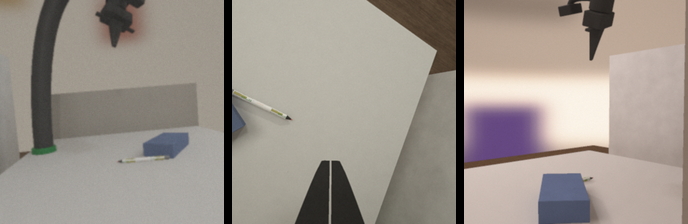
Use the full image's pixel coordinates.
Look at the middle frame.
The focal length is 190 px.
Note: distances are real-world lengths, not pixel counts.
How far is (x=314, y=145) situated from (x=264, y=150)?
0.11m

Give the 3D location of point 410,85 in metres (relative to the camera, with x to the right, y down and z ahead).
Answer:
(0.178, -0.072, 0.528)

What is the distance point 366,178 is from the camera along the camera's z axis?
48.5 cm

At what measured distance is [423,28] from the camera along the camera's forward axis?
1.67 meters

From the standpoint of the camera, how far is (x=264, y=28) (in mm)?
373

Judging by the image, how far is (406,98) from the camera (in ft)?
1.73

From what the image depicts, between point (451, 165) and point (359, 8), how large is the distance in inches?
18.75

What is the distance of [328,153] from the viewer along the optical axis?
17.34 inches

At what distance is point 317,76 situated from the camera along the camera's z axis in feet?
1.39

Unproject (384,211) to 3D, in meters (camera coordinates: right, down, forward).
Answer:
(0.139, 0.345, 0.665)

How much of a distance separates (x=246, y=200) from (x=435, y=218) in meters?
0.47

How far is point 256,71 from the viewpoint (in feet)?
1.21

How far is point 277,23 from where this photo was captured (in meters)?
0.38

